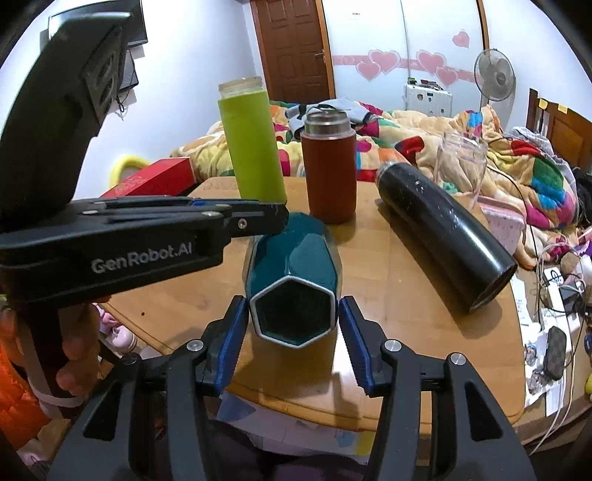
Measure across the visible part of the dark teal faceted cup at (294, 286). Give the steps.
Real size ≈ 6.5 cm
Opposite edges: (282, 232), (308, 344)
Size in the image = √((308 − 282)² + (344 − 232)²) = 115 px
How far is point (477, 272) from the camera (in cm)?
13.5
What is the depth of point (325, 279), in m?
0.110
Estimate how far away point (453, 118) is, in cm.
71.5
